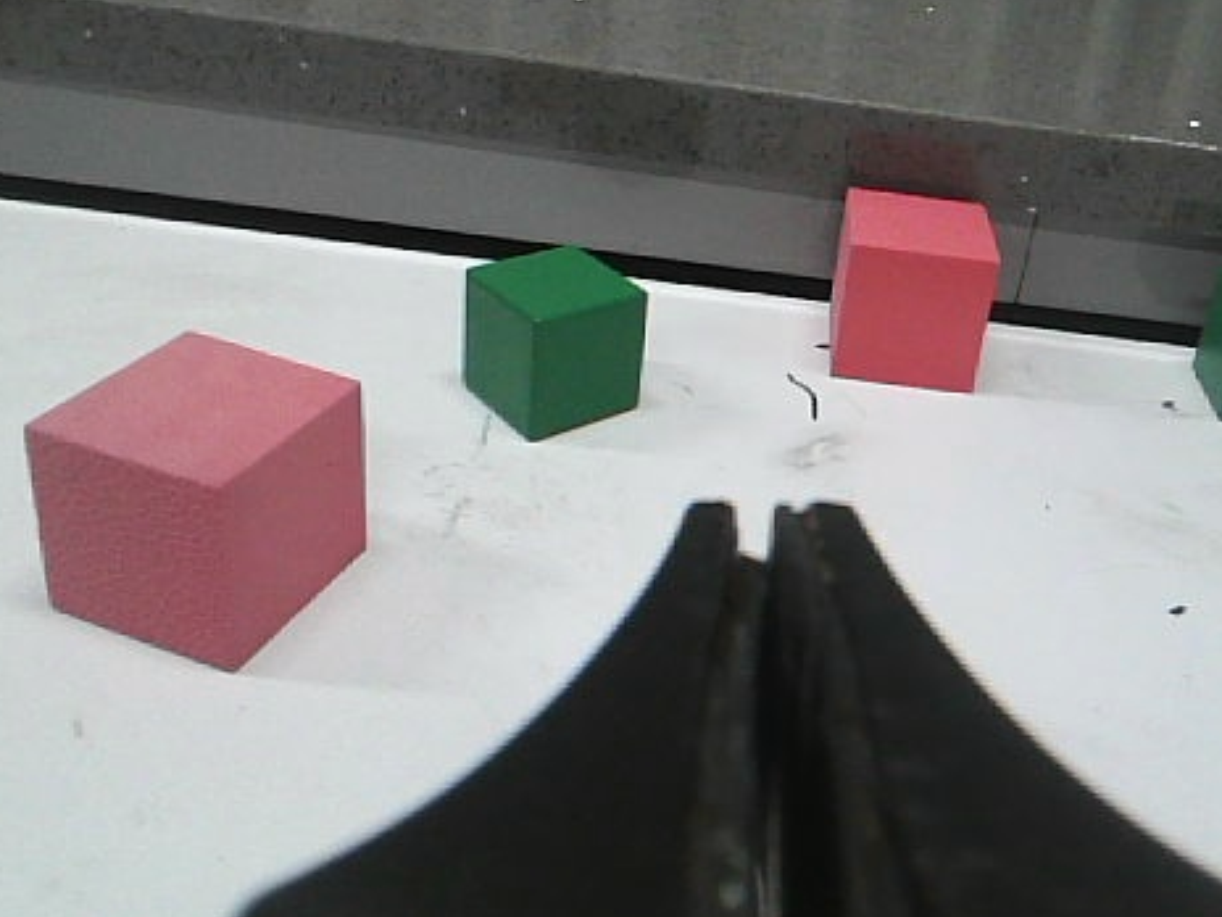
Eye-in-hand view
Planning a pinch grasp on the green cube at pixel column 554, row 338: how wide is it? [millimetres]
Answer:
64mm
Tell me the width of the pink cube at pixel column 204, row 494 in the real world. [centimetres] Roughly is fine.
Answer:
10cm
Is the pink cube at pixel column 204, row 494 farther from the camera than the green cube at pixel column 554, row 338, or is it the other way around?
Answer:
the green cube
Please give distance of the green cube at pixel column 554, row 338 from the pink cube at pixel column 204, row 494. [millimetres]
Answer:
144mm
